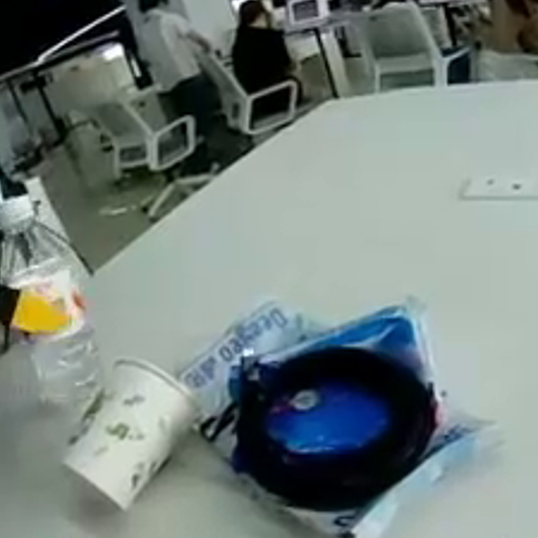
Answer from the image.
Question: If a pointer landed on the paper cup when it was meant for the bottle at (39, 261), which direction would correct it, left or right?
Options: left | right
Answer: left

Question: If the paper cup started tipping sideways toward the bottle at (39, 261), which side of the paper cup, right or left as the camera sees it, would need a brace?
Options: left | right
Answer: left

